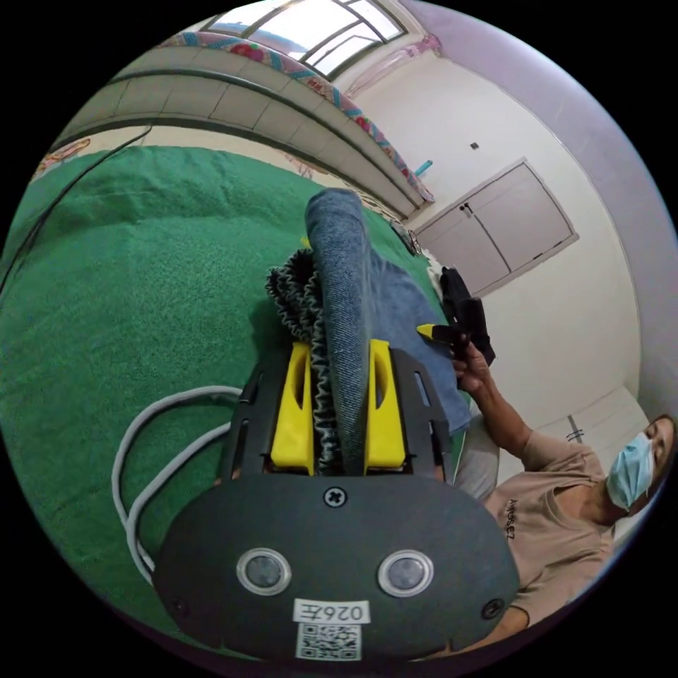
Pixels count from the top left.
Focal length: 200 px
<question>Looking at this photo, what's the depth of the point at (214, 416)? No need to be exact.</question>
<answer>11 cm.</answer>
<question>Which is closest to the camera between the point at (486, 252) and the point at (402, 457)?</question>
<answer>The point at (402, 457).</answer>
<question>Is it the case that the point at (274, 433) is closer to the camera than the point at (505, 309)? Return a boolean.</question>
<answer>True</answer>
